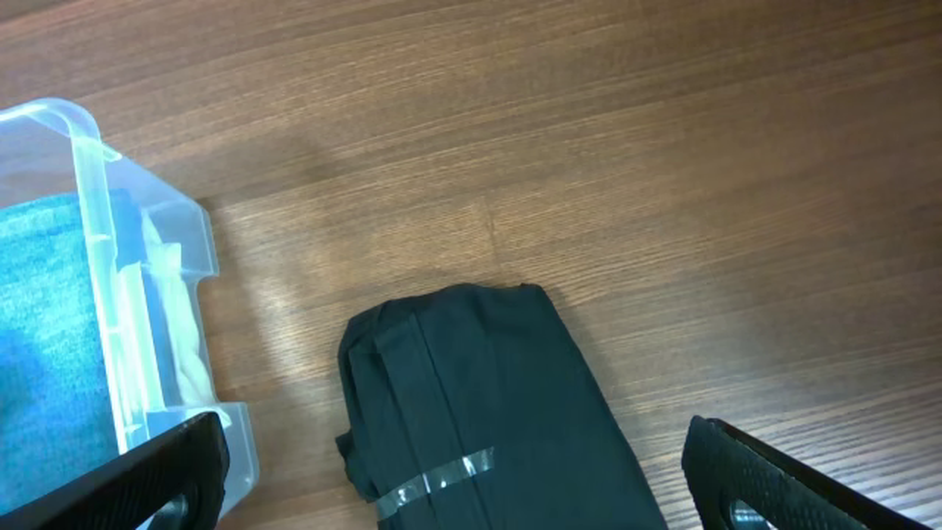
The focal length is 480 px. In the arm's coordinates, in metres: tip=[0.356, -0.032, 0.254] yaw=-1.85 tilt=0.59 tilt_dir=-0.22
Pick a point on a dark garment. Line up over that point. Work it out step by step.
Dark garment: pixel (465, 374)
Spot straight below the gripper: (480, 370)
Error right in the image ≈ -0.009 m
Error up in the image ≈ -0.002 m
Image right, in the arm's axes = (cos(yaw), sin(yaw)) = (cos(-1.85), sin(-1.85)) = (-0.276, -0.961)
Image up, in the arm's axes = (-sin(yaw), cos(yaw)) = (0.961, -0.276)
Move = error right × image right + error up × image up = -0.009 × (-0.276, -0.961) + (-0.002) × (0.961, -0.276) = (0.001, 0.009) m
Target = tip + move = (0.356, -0.032) + (0.001, 0.009) = (0.357, -0.023) m
Distance to move = √(0.001² + 0.009²) = 0.009 m
Lined up already (within 0.02 m)? 0.009 < 0.02, so yes
